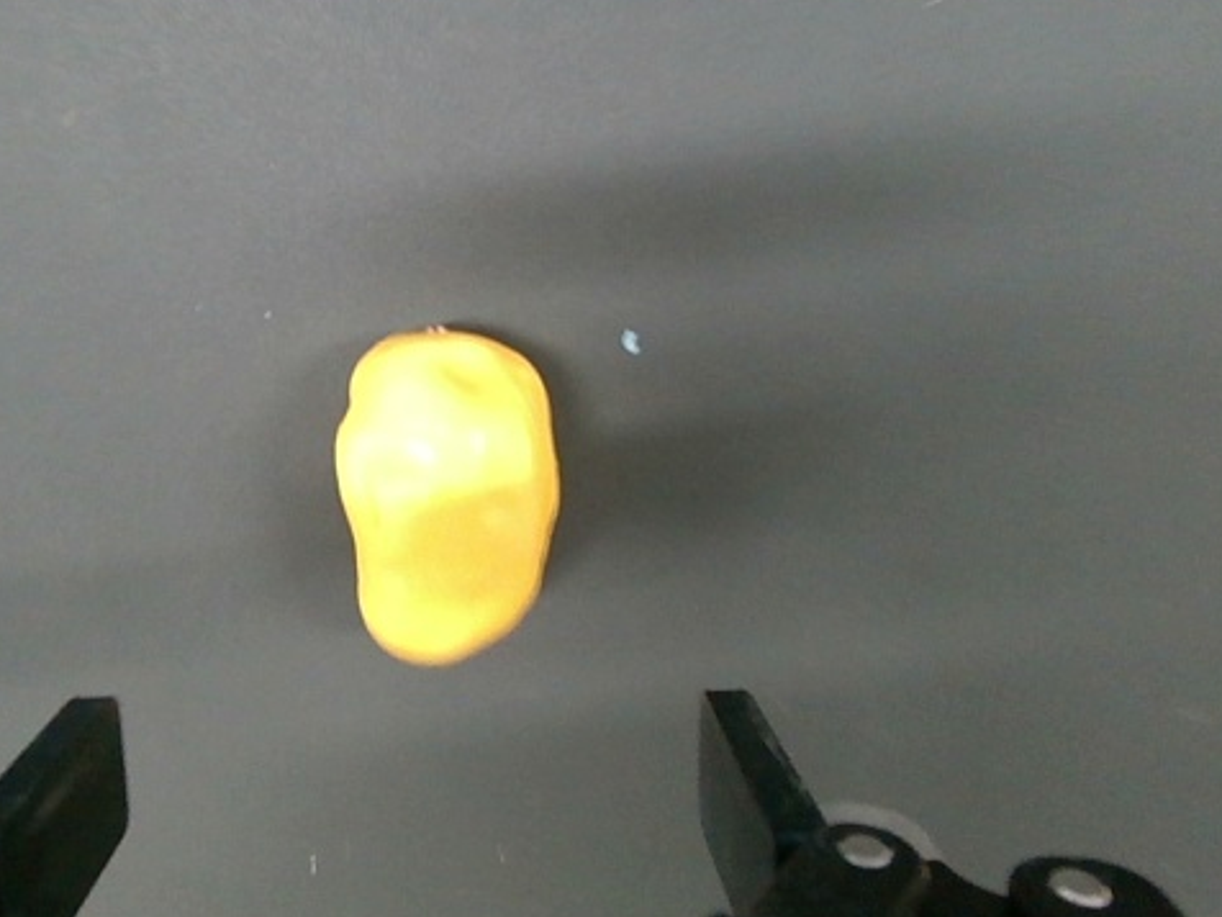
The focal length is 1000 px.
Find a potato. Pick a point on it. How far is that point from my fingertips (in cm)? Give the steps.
Where the fingertips would meet: pixel (415, 759), depth ≈ 16.4 cm
Potato: pixel (447, 497), depth ≈ 25.0 cm
Forward = object depth − fingertip depth = 25.0 − 16.4 = 8.6 cm
Right of the fingertips ≈ 0.3 cm
Down from the fingertips ≈ -3.4 cm
Distance = √(forward² + right² + down²) = √(8.6² + 0.3² + (-3.4)²) = 9.3 cm
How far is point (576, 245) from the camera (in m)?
0.285
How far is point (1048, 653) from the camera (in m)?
0.325
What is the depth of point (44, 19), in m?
0.266
